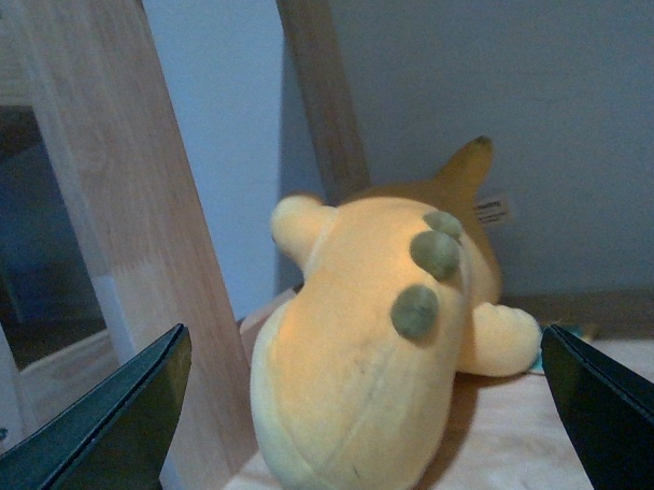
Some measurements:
The spot at pixel 132,172 lies at roughly 9in from the camera.
Straight-line distance, the spot at pixel 158,328 to the spot at pixel 32,59: 6in.
Taking depth into account, the spot at pixel 132,172 and the spot at pixel 295,349 are 5in apart.
A straight line from the spot at pixel 580,392 to the spot at pixel 77,217 would be 9in long.
Looking through the camera, the spot at pixel 158,328 is about 9in away.
Out of the spot at pixel 363,292 and the spot at pixel 580,392, closest to the camera is the spot at pixel 580,392.
